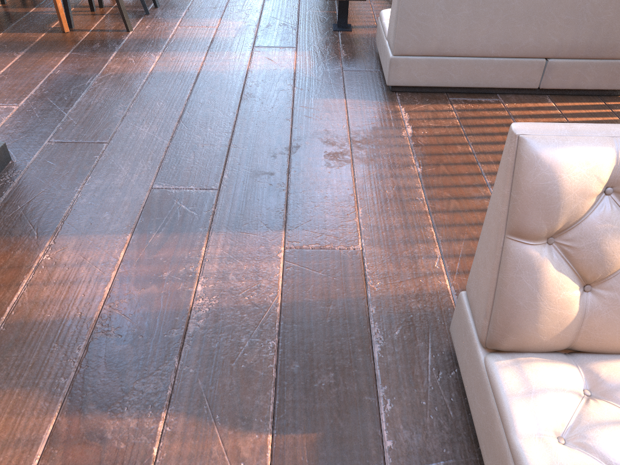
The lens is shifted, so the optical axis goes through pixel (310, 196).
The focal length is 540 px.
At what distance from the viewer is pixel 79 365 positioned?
173 cm

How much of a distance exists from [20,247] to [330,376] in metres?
1.37

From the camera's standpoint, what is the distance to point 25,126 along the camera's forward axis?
117 inches

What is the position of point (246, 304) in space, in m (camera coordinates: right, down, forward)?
(-0.23, 0.39, 1.96)

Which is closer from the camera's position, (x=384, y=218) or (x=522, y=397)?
(x=522, y=397)

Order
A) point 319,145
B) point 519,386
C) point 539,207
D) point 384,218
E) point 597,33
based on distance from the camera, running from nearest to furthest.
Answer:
point 539,207 < point 519,386 < point 384,218 < point 319,145 < point 597,33

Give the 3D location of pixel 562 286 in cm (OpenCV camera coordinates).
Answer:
(63, 23, 134)

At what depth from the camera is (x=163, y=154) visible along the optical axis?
2761 mm

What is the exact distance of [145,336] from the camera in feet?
6.01

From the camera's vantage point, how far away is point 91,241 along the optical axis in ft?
7.26

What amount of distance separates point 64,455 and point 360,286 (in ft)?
3.61

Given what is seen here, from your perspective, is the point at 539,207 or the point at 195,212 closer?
the point at 539,207

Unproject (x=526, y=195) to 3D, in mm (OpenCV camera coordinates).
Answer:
(515, -1, 1276)

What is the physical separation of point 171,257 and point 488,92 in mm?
2279

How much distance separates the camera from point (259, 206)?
243cm

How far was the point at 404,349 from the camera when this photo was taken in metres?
1.81

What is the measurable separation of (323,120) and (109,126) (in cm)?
119

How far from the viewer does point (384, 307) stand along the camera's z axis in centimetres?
196

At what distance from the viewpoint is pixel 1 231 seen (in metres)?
2.25

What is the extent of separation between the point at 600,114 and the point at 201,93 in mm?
2417

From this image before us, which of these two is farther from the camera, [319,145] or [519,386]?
[319,145]

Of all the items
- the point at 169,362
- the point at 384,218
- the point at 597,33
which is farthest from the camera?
the point at 597,33

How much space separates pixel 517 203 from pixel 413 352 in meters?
0.73
